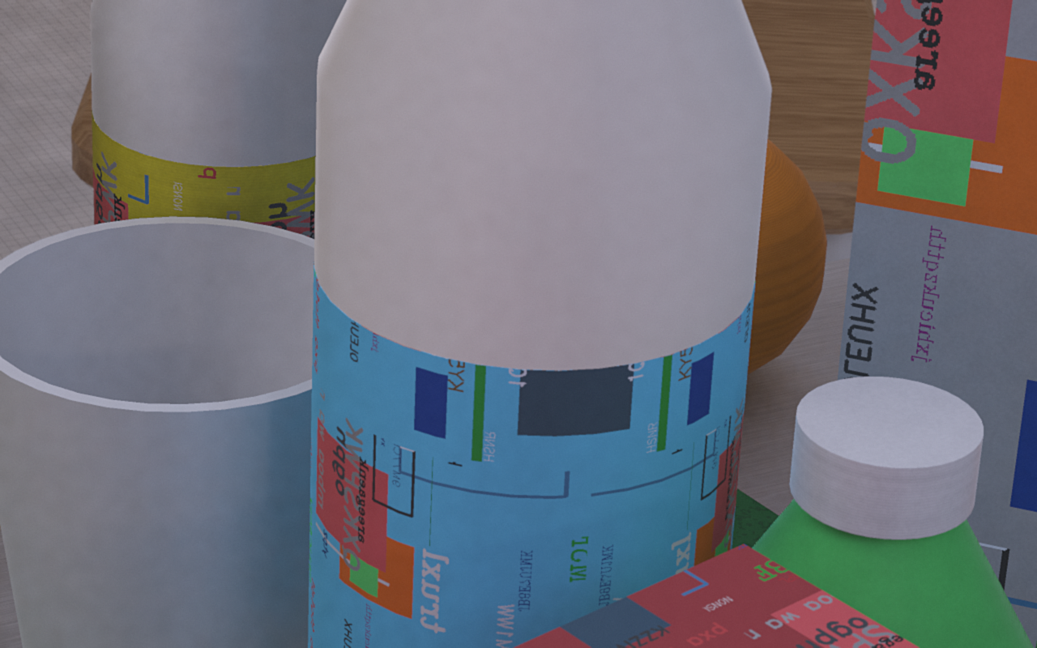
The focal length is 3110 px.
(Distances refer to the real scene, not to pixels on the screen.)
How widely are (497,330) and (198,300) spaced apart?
0.167 m

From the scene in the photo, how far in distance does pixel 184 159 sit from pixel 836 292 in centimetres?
27.0

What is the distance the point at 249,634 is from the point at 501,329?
0.137 m

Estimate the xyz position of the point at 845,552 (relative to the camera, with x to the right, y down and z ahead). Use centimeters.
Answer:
(5.2, 3.6, 49.5)

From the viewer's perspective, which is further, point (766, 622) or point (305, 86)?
point (305, 86)

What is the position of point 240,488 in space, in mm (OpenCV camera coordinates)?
(-53, 31, 590)

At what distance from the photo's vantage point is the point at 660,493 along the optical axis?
52.1cm

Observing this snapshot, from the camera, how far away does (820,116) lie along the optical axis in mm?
1671

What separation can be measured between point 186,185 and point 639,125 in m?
0.187

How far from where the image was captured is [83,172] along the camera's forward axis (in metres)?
1.612

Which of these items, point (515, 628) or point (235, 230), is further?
point (235, 230)

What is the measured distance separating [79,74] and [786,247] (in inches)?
83.40

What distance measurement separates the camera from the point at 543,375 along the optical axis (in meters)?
0.503

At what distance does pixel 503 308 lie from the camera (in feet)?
1.633

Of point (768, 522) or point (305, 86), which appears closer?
point (305, 86)

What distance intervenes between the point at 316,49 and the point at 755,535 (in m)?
0.179

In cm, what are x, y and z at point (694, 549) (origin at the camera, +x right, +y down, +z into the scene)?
(3.0, 3.9, 53.4)

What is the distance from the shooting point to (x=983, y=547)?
61.9cm

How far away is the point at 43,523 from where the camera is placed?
0.602m

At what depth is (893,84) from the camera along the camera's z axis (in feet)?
1.912

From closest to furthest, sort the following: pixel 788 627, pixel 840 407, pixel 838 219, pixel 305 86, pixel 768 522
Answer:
pixel 788 627, pixel 840 407, pixel 305 86, pixel 768 522, pixel 838 219

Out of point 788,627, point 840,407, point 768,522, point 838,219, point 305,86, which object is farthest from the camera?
point 838,219

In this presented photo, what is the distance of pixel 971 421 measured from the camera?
499 millimetres
